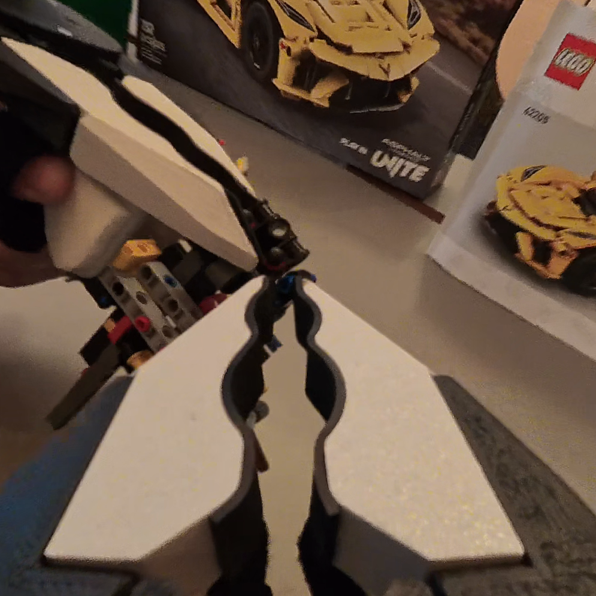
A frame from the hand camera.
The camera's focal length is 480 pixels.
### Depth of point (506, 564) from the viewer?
roughly 61 mm

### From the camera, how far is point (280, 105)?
roughly 523 mm

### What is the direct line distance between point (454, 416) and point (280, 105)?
roughly 492 mm

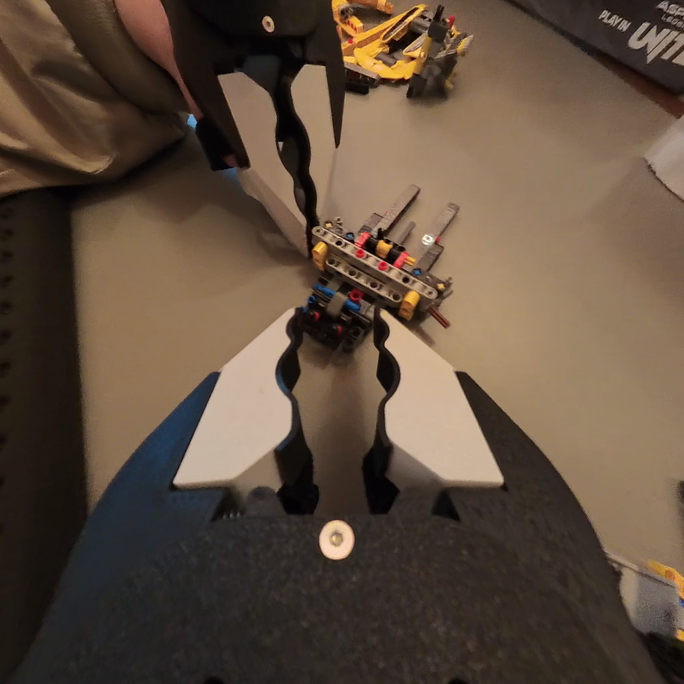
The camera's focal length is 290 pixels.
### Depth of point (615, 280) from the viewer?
roughly 191 mm

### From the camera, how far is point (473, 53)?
roughly 294 mm

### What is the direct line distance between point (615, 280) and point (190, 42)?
roughly 277 mm

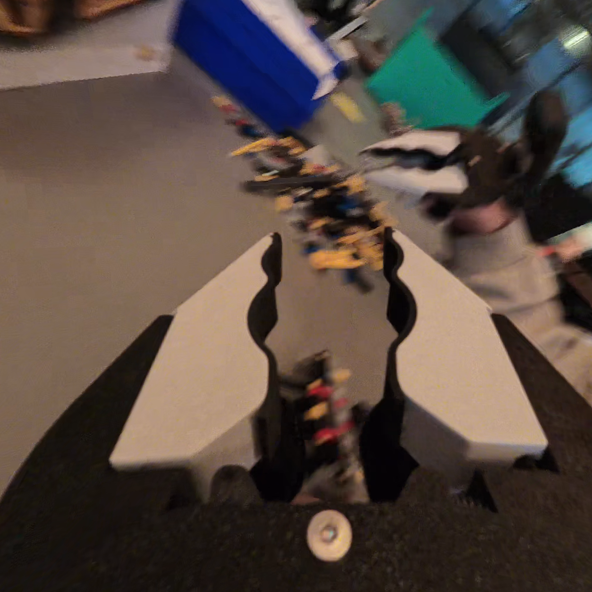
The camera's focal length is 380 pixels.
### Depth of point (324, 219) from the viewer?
roughly 422 mm

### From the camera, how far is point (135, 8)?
roughly 319 mm

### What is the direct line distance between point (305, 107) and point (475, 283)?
roughly 306 mm

